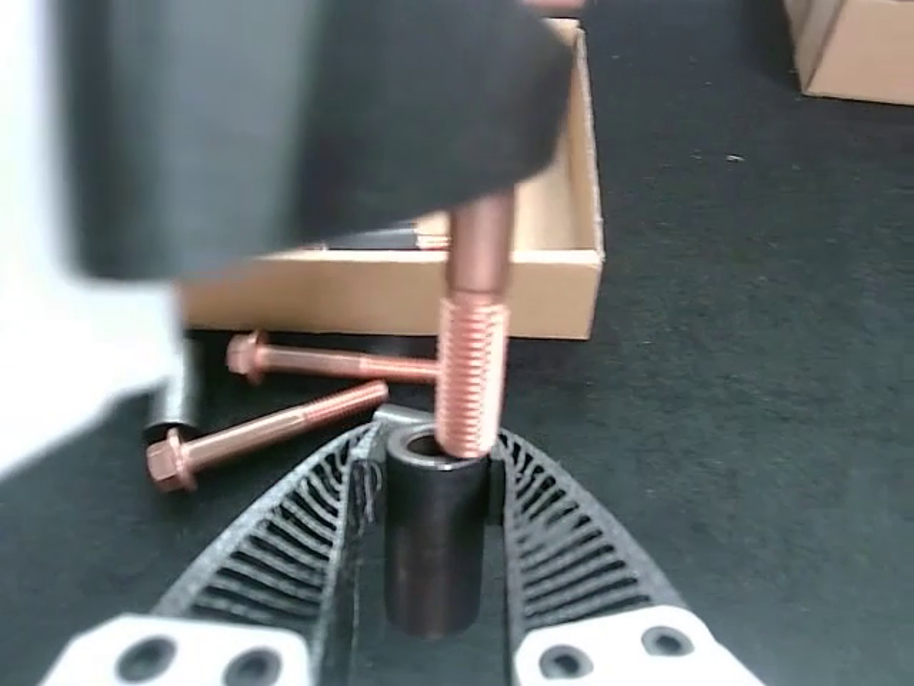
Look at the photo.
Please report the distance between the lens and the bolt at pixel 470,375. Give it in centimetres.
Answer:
Maybe 11.2 centimetres.
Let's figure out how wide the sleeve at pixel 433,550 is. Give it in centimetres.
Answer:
The sleeve at pixel 433,550: about 1.9 centimetres.
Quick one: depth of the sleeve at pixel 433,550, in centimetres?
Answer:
Depth: 12.0 centimetres.
